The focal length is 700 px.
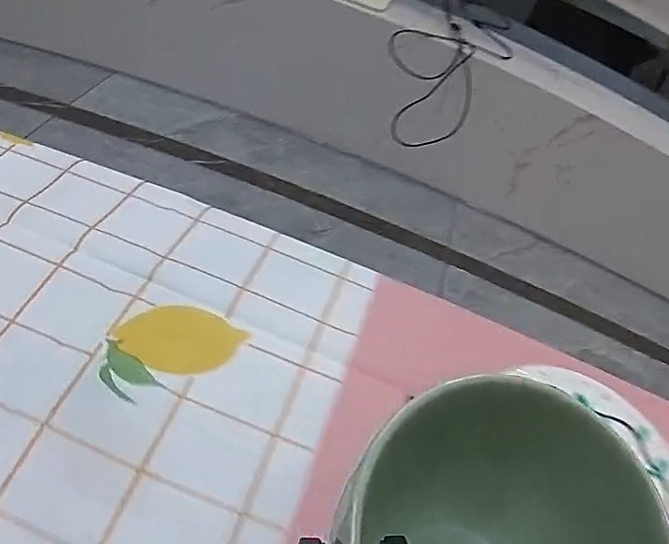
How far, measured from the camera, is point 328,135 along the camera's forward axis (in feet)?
4.467

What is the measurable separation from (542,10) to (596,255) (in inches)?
21.35

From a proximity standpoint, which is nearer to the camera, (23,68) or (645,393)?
(645,393)

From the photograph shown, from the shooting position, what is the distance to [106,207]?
0.400 m

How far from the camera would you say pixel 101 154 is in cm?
113.4

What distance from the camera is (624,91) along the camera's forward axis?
1.413m

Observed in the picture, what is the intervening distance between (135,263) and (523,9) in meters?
1.282

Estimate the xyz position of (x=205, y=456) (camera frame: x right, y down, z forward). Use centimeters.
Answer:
(-5.6, 7.8, 28.8)

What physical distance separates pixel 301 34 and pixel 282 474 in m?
1.104

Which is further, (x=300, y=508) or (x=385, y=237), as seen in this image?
(x=385, y=237)

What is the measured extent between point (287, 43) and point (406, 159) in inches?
12.73

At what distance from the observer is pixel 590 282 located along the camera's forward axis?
132.2cm

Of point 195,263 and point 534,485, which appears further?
point 195,263

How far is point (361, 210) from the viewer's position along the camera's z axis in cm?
123.6

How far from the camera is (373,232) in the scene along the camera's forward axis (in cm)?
119.5

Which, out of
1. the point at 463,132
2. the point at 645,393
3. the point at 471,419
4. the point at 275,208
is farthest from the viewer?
the point at 463,132

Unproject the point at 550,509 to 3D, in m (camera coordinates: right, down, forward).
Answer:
(0.059, 0.063, 0.174)

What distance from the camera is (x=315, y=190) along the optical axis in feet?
4.064

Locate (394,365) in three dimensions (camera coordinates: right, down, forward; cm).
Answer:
(3.2, 5.0, 37.0)

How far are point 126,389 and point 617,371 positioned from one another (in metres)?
1.008

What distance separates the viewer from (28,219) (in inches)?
14.54

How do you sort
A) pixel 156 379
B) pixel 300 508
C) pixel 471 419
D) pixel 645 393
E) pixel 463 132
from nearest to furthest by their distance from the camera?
pixel 471 419 < pixel 300 508 < pixel 156 379 < pixel 645 393 < pixel 463 132

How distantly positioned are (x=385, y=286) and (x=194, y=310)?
122 millimetres
